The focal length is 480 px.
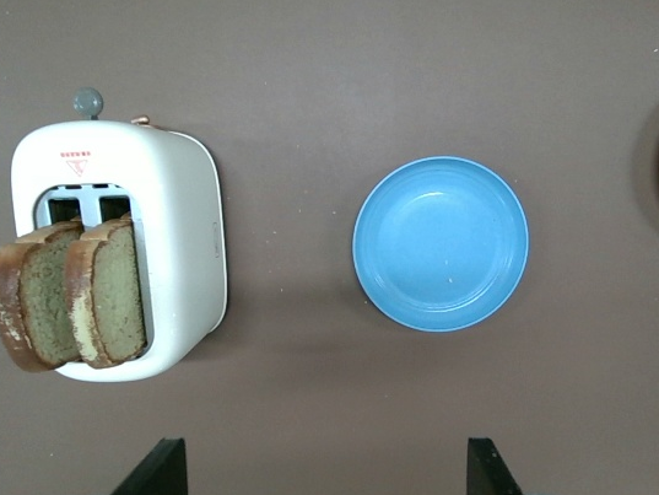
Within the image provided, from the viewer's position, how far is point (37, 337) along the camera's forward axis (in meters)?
0.350

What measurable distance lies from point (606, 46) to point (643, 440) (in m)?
0.485

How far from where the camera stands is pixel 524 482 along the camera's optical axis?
1.929 feet

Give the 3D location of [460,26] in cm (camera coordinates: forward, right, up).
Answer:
(51.8, 14.3, 24.1)

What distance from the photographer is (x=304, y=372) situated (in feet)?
1.902

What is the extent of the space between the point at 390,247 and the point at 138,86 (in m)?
0.332

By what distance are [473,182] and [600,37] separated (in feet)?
0.692

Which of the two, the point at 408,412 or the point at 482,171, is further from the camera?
the point at 408,412

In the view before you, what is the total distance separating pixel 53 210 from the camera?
1.339 feet

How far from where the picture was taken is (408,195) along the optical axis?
537 mm

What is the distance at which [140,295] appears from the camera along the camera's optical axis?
0.409 meters

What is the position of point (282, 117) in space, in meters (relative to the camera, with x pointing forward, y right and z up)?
(0.540, -0.051, 0.144)

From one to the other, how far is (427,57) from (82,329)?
42.9 cm

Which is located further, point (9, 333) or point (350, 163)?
point (350, 163)

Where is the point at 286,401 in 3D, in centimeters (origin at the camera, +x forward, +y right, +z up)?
(58.6, -5.3, -19.0)

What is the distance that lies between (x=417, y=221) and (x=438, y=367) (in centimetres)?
18.3

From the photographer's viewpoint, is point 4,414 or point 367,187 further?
point 4,414

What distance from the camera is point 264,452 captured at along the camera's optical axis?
0.596m

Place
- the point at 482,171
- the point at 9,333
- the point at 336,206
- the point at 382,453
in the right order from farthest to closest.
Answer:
the point at 382,453 → the point at 336,206 → the point at 482,171 → the point at 9,333

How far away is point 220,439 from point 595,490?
19.39 inches

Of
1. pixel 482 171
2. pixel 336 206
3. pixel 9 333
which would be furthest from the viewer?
pixel 336 206

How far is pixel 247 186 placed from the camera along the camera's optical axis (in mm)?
552

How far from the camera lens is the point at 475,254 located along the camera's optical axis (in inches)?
21.40
